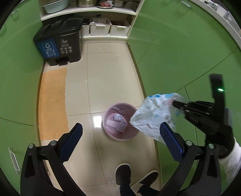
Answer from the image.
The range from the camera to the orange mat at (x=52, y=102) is 59.0 cm.
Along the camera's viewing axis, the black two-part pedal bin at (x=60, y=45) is 51.3 cm out.
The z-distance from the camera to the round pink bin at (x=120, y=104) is 53.6 cm.
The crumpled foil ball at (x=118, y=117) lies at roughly 62.3 cm from the camera.
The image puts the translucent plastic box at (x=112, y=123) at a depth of 61.2 cm.
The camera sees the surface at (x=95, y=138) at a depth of 59.1 cm.
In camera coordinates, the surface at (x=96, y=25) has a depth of 68.3 cm.
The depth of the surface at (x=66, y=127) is 56.3 cm.
